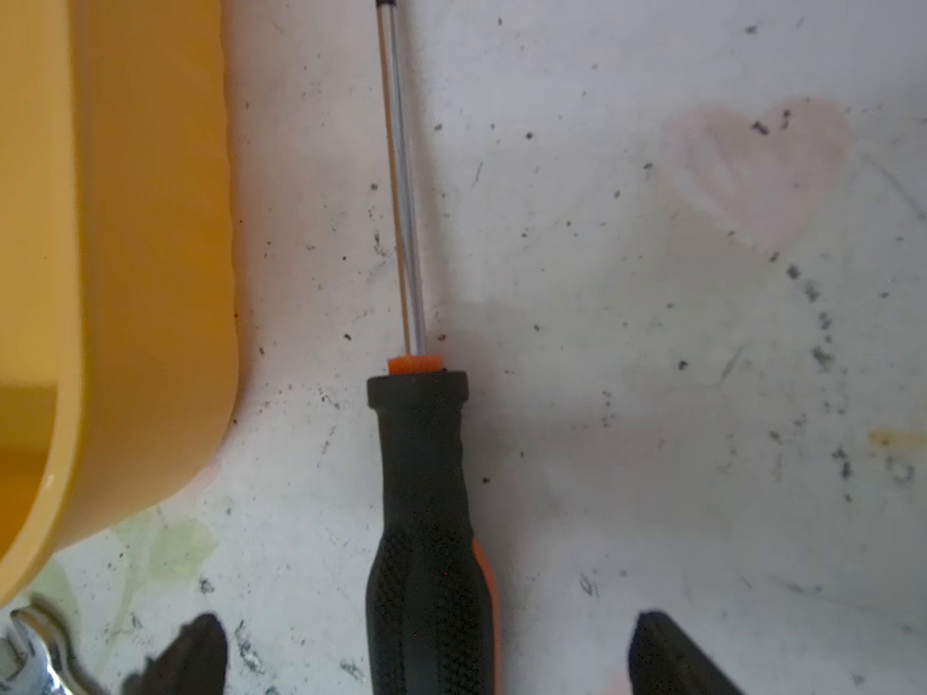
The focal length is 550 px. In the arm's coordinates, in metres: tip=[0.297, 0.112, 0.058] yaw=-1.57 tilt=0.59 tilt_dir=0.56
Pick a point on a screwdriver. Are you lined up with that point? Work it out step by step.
Screwdriver: pixel (418, 475)
Going straight down, the gripper lands at: (469, 562)
Gap right in the image ≈ -0.012 m
Gap up in the image ≈ 0.017 m
Image right, in the arm's axes = (cos(yaw), sin(yaw)) = (cos(-1.57), sin(-1.57)) = (0.001, -1.000)
Image up, in the arm's axes = (-sin(yaw), cos(yaw)) = (1.000, 0.001)
Move = gap right × image right + gap up × image up = -0.012 × (0.001, -1.000) + 0.017 × (1.000, 0.001) = (0.017, 0.012) m
New position = tip + move = (0.297, 0.112) + (0.017, 0.012) = (0.314, 0.124) m
Distance to move = √(0.017² + 0.012²) = 0.021 m
Lined up (within 0.02 m)? 0.021 ≥ 0.02, so no
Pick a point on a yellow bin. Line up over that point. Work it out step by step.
Yellow bin: pixel (153, 152)
Going straight down, the gripper lands at: (469, 562)
Gap right in the image ≈ -0.066 m
Gap up in the image ≈ 0.084 m
Image right, in the arm's axes = (cos(yaw), sin(yaw)) = (cos(-1.57), sin(-1.57)) = (0.001, -1.000)
Image up, in the arm's axes = (-sin(yaw), cos(yaw)) = (1.000, 0.001)
Move = gap right × image right + gap up × image up = -0.066 × (0.001, -1.000) + 0.084 × (1.000, 0.001) = (0.084, 0.066) m
New position = tip + move = (0.297, 0.112) + (0.084, 0.066) = (0.381, 0.178) m
Distance to move = √(0.084² + 0.066²) = 0.107 m
Lined up before the move (within 0.02 m)? 0.107 ≥ 0.02, so no
